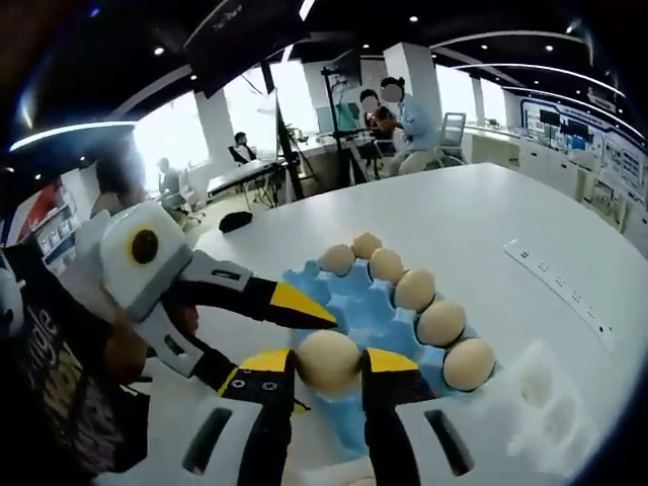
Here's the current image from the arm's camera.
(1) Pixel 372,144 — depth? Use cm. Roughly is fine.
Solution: Approximately 212 cm.
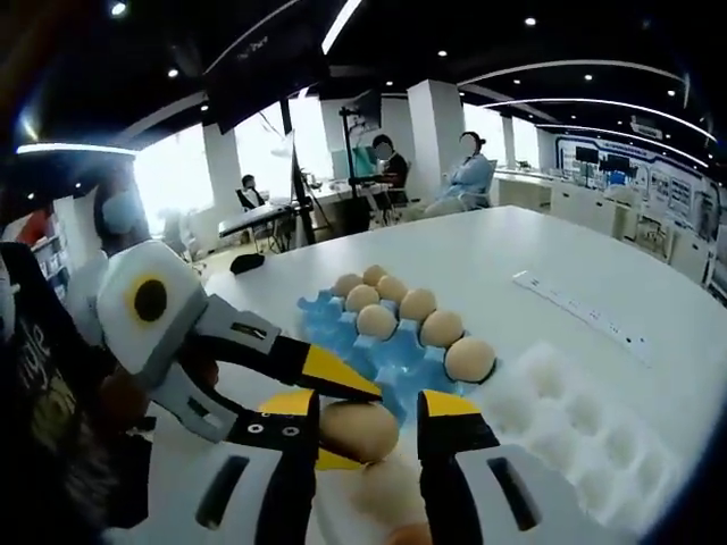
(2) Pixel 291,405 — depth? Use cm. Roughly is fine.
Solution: Approximately 8 cm.
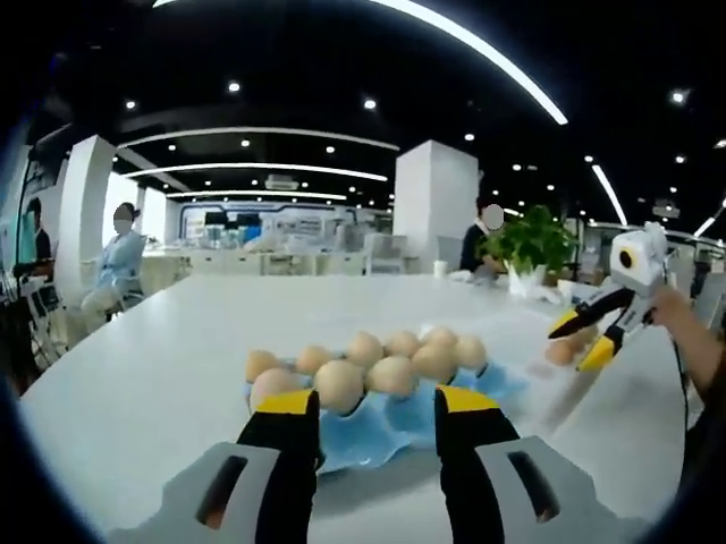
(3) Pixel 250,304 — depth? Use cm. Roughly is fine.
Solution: Approximately 52 cm.
